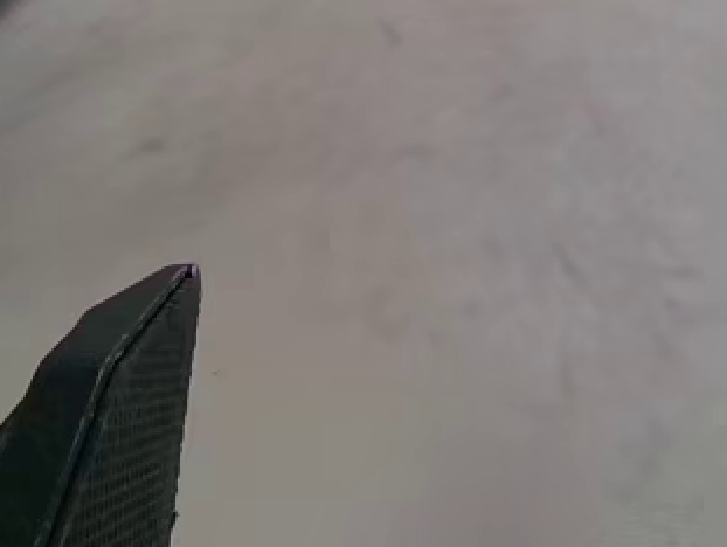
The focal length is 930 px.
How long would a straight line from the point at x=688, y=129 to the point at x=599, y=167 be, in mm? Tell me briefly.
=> The real-world distance between the point at x=688, y=129 and the point at x=599, y=167 is approximately 21 millimetres.
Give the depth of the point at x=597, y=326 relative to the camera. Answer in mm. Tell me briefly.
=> The point at x=597, y=326 sits 178 millimetres from the camera.
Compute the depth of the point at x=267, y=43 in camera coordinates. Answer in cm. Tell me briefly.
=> The distance from the camera to the point at x=267, y=43 is 26.4 centimetres.
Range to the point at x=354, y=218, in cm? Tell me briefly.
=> The estimated depth of the point at x=354, y=218 from the camera is 21.4 centimetres.
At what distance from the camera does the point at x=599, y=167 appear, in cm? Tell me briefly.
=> From the viewpoint of this photo, the point at x=599, y=167 is 19.9 centimetres away.
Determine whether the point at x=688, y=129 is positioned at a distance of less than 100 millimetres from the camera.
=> no
